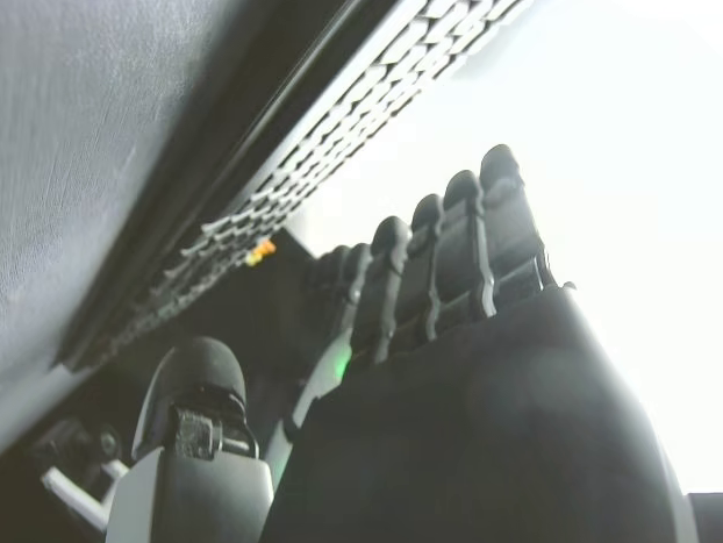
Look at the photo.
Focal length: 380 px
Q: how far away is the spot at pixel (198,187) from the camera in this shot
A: Approximately 5.6 inches
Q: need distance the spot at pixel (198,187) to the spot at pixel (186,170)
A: Approximately 0.3 inches
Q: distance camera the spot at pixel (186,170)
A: Approximately 5.6 inches
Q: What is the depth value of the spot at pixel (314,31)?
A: Approximately 4.0 inches
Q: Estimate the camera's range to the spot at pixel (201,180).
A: Approximately 5.5 inches
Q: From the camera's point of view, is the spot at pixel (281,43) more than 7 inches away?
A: Nope
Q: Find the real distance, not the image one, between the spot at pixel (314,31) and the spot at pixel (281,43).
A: Approximately 0.4 inches
